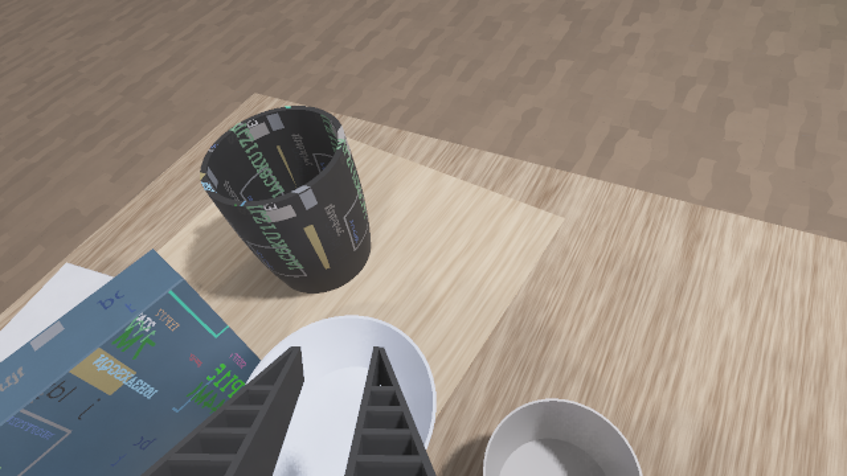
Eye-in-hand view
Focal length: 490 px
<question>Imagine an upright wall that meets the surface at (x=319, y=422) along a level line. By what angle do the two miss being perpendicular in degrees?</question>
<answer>0 deg</answer>
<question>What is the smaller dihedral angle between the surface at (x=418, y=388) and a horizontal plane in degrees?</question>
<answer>54 deg</answer>
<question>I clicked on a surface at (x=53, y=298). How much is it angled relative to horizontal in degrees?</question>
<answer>0 deg</answer>
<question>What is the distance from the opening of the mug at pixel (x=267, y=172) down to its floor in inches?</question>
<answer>4.0 inches</answer>
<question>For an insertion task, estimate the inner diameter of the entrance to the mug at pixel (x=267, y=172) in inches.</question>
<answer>3.4 inches</answer>
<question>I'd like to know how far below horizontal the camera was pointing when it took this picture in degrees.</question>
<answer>50 deg</answer>
